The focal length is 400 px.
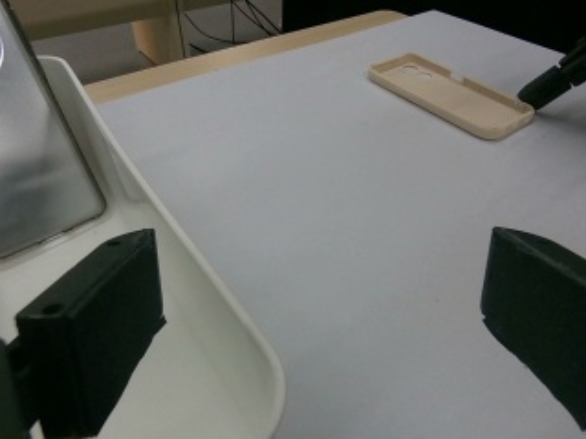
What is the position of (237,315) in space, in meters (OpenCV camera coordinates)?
(-0.017, 0.029, 0.121)

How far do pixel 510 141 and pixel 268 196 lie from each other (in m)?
0.236

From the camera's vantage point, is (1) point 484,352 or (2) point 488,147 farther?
(2) point 488,147

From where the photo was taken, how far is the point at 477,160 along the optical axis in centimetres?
34.5

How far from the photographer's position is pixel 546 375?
7.9 centimetres

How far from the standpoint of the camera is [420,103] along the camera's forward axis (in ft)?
1.337

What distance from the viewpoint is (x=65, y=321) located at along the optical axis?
0.200 feet

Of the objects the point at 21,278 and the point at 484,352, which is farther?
the point at 21,278

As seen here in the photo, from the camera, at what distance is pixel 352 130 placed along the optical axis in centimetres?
37.3

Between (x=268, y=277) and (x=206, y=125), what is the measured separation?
18.9 centimetres

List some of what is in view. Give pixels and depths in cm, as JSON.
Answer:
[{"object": "beige phone case", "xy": [453, 97], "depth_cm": 42.3}, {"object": "silvery phone case", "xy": [4, 172], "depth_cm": 24.3}, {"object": "pale bench", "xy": [343, 211], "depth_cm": 29.1}, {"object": "white tray", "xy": [215, 302], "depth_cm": 13.9}]

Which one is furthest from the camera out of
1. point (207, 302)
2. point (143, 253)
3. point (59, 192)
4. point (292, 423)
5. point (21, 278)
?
point (59, 192)

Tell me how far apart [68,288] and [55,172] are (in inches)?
8.96

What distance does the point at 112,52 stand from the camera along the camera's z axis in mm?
2093

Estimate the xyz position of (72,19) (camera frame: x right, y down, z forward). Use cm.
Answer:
(-79.8, -72.6, 141.4)

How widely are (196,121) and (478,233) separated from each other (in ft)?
0.858

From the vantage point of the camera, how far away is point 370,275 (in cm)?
24.9

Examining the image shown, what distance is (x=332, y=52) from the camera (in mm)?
508
